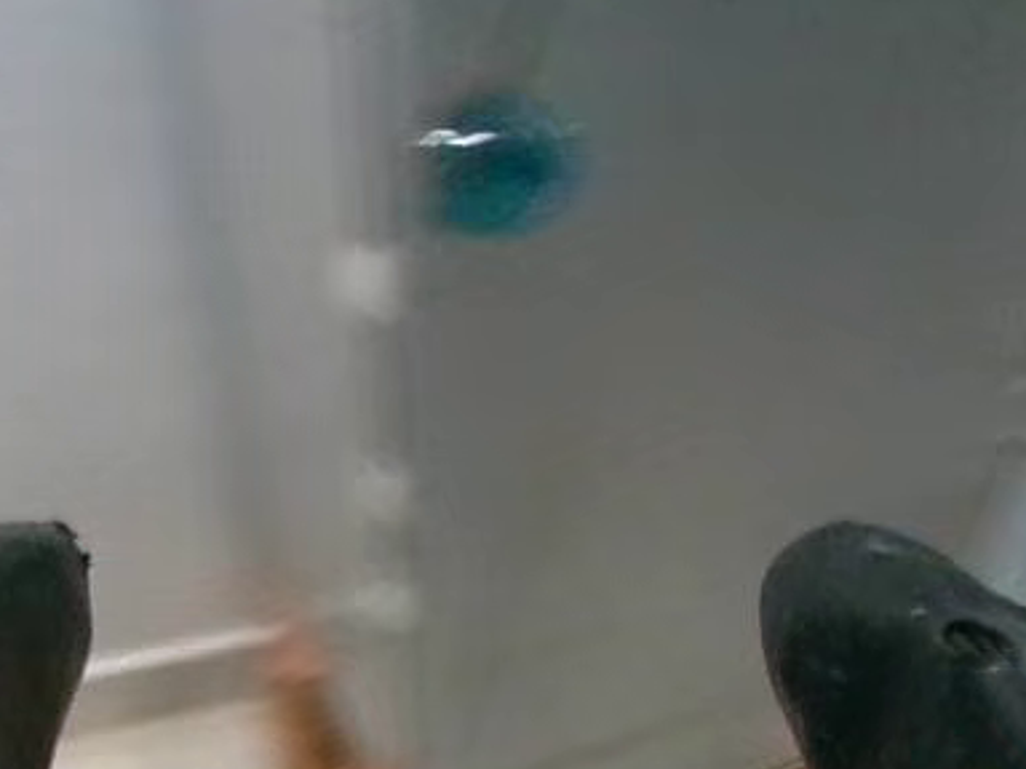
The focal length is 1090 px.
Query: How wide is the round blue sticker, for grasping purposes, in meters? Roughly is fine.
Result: 0.07
